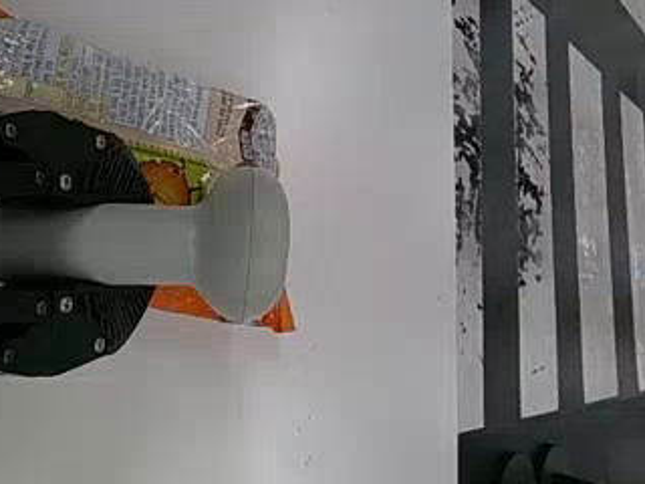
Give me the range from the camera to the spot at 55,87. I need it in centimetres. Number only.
20.7
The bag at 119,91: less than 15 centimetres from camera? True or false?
False
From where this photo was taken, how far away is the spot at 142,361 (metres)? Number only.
0.276
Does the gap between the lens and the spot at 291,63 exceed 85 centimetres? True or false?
False
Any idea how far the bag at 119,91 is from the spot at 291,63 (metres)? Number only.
0.193
